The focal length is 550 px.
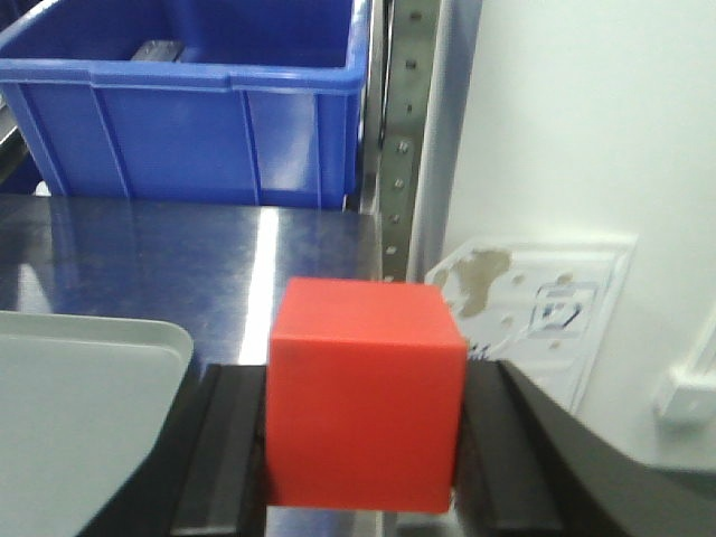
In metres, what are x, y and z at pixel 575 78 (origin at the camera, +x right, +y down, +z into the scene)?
(0.261, -0.206, 0.672)

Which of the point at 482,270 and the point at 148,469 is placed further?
the point at 482,270

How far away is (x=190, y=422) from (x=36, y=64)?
49.1 centimetres

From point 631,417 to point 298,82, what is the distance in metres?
0.921

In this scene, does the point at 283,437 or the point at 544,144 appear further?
the point at 544,144

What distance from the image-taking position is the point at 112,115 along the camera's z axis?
50.6cm

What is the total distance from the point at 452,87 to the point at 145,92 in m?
0.393

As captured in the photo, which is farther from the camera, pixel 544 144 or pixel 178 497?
pixel 544 144

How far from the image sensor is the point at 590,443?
0.082 m

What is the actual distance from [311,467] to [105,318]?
349 millimetres

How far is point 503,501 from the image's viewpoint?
0.074 m

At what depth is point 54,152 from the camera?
0.538m

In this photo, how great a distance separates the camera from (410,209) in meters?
0.686

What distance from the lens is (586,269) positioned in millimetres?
844

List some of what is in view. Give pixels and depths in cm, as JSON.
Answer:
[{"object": "shelf", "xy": [394, 147], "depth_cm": 64.1}, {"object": "shiny table", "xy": [169, 257], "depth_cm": 48.1}, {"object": "red block", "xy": [366, 408], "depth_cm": 9.3}, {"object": "grey tray", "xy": [102, 370], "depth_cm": 36.7}]

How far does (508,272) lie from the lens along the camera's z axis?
0.843 m

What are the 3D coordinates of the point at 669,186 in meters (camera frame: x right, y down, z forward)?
(0.424, -0.087, 0.764)

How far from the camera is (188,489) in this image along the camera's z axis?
77mm
